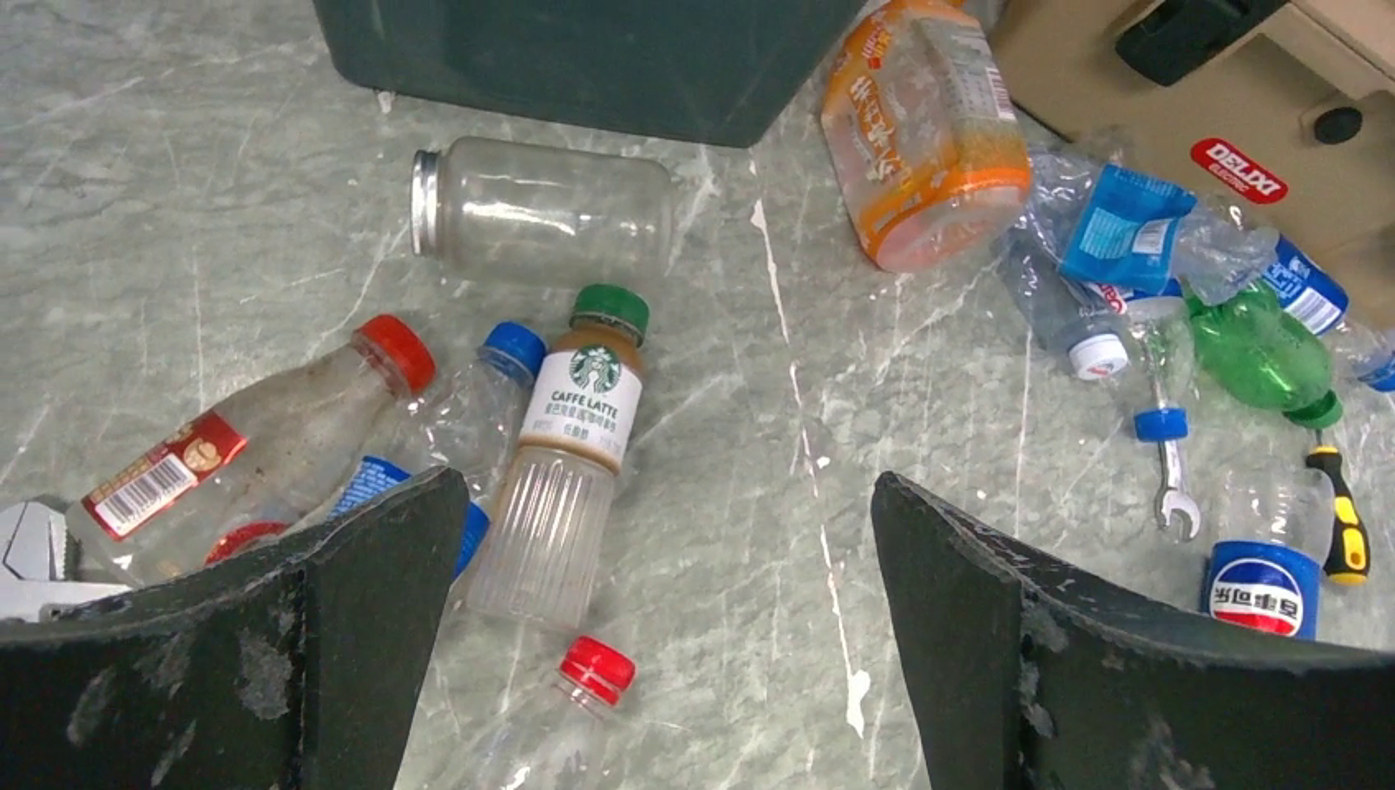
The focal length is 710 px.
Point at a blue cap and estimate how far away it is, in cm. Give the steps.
Position in the image: (510, 349)
Edges: (489, 334), (540, 365)
Span in the image = √((540 - 489)² + (365 - 334)²) = 60 px
Real span ≈ 3.0 cm
Distance = focal length × real span / span in the image = 710 × 3.0 / 60 = 35.5 cm
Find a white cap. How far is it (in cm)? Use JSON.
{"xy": [1096, 354], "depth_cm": 45.8}
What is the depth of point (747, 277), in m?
0.446
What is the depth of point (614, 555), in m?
0.372
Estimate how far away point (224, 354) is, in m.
0.343
